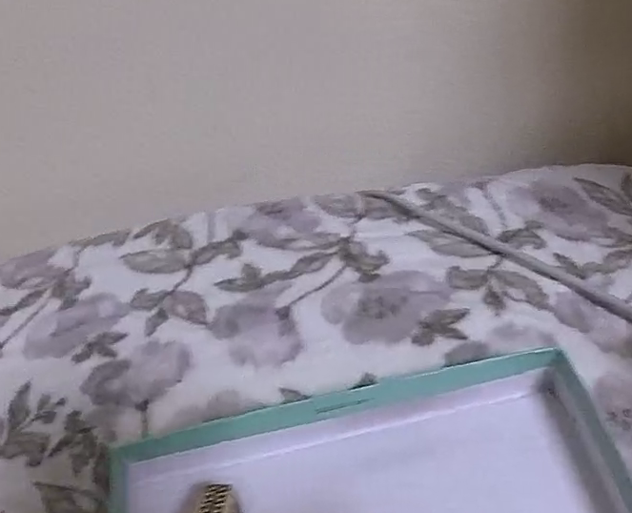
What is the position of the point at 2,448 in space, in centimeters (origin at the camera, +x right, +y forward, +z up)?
(-19.0, 30.3, -10.5)

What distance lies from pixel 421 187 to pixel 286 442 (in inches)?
9.42

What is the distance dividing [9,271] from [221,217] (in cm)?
18.3

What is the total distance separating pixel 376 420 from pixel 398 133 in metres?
0.248

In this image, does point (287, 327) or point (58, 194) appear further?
point (58, 194)

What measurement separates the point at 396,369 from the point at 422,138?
214 millimetres

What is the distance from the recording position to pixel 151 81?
16.02 inches

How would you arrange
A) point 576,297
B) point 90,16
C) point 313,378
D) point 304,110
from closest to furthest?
point 313,378 → point 576,297 → point 90,16 → point 304,110

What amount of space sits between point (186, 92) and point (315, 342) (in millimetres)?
213

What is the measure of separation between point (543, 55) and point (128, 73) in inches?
12.11

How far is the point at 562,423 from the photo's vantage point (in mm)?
270

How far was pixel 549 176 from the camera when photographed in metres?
0.440

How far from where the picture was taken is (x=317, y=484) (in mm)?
261

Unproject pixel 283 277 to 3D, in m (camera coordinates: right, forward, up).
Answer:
(-0.021, 0.381, -0.013)

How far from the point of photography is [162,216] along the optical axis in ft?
1.519

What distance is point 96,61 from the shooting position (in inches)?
15.44

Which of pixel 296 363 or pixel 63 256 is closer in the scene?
pixel 296 363

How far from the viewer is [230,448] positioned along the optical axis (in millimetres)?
273

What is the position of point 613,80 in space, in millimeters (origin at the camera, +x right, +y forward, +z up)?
(239, 430, 159)

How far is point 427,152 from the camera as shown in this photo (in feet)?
1.505

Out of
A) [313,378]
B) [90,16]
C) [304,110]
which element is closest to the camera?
[313,378]

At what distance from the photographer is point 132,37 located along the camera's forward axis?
1.268 feet
